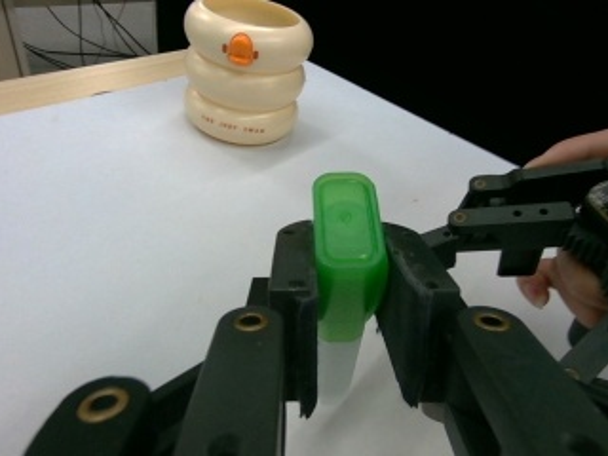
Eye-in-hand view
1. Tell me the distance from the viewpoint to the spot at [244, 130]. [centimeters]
34.5 centimeters.
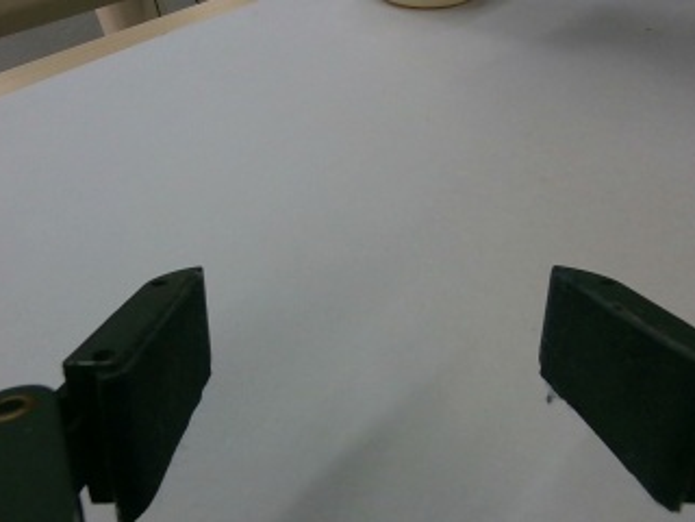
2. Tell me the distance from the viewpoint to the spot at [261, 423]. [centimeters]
15.7 centimeters.
